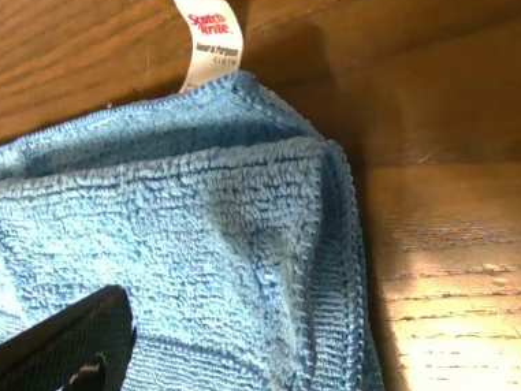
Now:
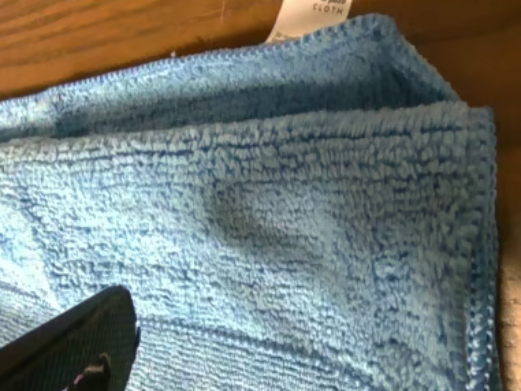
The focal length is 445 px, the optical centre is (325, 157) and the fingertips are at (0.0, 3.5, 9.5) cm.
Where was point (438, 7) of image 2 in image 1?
[303, 55]
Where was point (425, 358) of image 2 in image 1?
[291, 350]
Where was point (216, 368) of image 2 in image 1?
[162, 375]
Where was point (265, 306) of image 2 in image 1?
[190, 315]
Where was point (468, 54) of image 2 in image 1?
[328, 93]
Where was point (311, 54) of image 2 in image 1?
[203, 103]
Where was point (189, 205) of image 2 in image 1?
[121, 230]
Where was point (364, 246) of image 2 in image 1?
[246, 258]
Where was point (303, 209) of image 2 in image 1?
[206, 229]
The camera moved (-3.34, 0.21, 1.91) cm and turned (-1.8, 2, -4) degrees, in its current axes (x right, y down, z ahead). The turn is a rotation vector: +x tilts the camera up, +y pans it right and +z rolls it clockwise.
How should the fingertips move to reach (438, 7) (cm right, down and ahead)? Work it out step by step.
In image 1: (303, 55)
Lens distortion: small
With the camera's turn undone = (303, 55) rotated by (1.8, -2, 4) degrees = (295, 38)
Disparity in x = 295 - 438 = -143 px
Pixels from centre = 295 - 325 = -30 px
Depth = (focal length * move right - pixels from centre * move ahead) / disparity = (445 * (-3.34) - (-30) * 1.91) / (-143) = (-1486.3 - (-57.3)) / (-143) = -1429 / (-143) = 10.0 cm
Right of the camera = (x - centre x) * depth / focal length = (438 - 325) * 10.0 / 445 = 2.5 cm
Down from the camera = (y - centre y) * depth / focal length = (7 - 157) * 10.0 / 445 = -3.4 cm
From the fingertips = (right, down, depth) - fingertips = (2.5, -3.4, 10.0) - (0.0, 3.5, 9.5) = (2.5, -6.9, 0.5) cm
Between the fingers? no
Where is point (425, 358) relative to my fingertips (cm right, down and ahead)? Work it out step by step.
In image 1: (291, 350)
Lens distortion: small
With the camera's turn undone = (291, 350) rotated by (1.8, -2, 4) degrees = (263, 331)
Disparity in x = 263 - 425 = -162 px
Pixels from centre = 263 - 325 = -62 px
Depth = (focal length * move right - pixels from centre * move ahead) / disparity = (445 * (-3.34) - (-62) * 1.91) / (-162) = (-1486.3 - (-118.42)) / (-162) = -1367.88 / (-162) = 8.4 cm
Right of the camera = (x - centre x) * depth / focal length = (425 - 325) * 8.4 / 445 = 1.9 cm
Down from the camera = (y - centre y) * depth / focal length = (358 - 157) * 8.4 / 445 = 3.8 cm
From the fingertips = (right, down, depth) - fingertips = (1.9, 3.8, 8.4) - (0.0, 3.5, 9.5) = (1.9, 0.3, -1.1) cm
Between the fingers? yes
